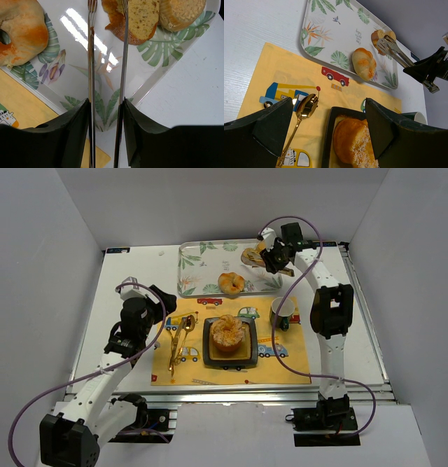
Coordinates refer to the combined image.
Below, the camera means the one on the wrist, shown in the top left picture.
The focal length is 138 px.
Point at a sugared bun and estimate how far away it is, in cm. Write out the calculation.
Location: (182, 12)
Edge pixels: (159, 15), (199, 15)
Size in pixels = 199 - 159 = 40 px
Real size ~ 5.5 cm
Depth = focal length * real size / size in pixels = 138 * 5.5 / 40 = 19.0 cm
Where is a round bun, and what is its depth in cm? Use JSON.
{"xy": [19, 31], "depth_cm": 16.4}
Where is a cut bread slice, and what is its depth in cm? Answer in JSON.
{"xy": [141, 17], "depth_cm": 18.6}
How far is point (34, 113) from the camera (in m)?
0.220
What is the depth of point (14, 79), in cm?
20.8
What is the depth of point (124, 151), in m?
0.254
